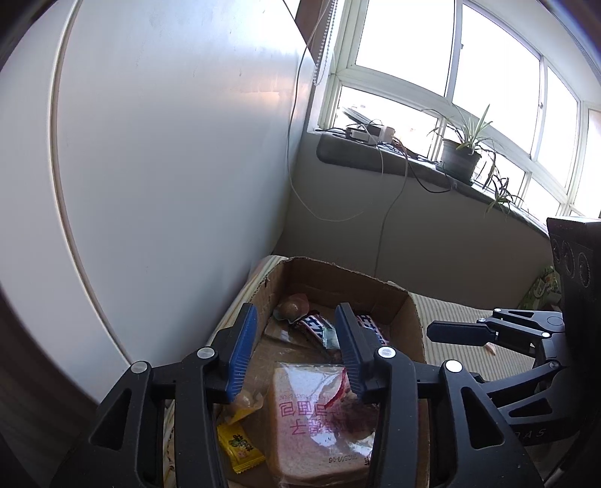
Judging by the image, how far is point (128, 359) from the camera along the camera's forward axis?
0.11 metres

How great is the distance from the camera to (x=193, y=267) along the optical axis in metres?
0.19

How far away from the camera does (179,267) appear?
168 millimetres

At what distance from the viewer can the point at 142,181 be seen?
0.10 m

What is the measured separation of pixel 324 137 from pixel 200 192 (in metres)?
0.50

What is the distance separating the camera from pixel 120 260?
0.319 feet

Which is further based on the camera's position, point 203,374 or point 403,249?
point 403,249

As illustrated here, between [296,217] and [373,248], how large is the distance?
0.26 metres

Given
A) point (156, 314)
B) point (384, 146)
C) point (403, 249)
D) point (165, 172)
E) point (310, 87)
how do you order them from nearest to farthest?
point (165, 172)
point (156, 314)
point (310, 87)
point (384, 146)
point (403, 249)

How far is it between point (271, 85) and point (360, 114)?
38.48 inches

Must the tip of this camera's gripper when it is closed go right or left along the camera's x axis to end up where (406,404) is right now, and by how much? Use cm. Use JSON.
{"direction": "right", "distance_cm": 3.1}

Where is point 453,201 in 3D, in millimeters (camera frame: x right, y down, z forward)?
(469, -143, 566)

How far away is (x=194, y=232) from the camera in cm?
18.0

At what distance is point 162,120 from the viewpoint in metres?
0.10

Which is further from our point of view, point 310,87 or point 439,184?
point 439,184

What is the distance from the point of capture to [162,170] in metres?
0.12

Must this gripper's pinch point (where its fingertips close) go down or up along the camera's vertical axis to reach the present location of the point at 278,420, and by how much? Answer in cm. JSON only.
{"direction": "down", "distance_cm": 8.5}

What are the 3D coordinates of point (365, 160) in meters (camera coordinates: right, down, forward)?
(0.187, -0.240, 0.576)

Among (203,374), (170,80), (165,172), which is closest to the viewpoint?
(203,374)

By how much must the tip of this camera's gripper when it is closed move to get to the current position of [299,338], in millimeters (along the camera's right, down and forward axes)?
(3, 63, 110)

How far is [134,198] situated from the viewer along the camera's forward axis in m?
0.10

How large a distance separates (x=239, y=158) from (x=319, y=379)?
22.9 centimetres

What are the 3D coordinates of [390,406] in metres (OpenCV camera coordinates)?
(0.026, 0.044, 0.049)

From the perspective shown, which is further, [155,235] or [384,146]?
[384,146]

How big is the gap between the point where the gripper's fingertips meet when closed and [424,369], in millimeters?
80

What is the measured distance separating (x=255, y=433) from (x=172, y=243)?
0.16 m

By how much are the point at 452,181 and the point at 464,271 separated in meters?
0.33
